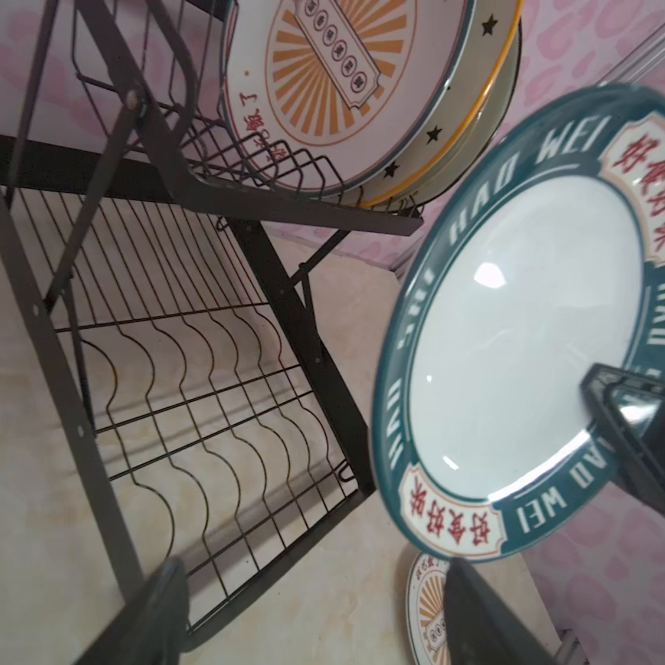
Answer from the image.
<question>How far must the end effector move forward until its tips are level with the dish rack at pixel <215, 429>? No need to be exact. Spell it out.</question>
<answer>Twenty-six centimetres</answer>
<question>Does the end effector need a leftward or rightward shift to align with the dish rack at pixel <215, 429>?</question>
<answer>Left</answer>
